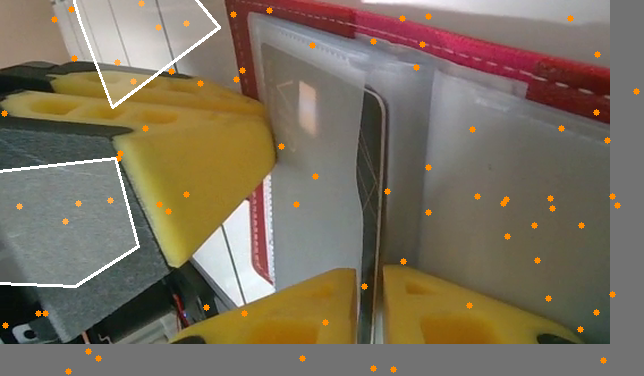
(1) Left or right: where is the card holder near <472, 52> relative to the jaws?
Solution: right
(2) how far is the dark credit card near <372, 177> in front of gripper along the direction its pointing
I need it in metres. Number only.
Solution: 0.009
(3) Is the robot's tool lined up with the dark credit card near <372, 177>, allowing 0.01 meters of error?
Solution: nope
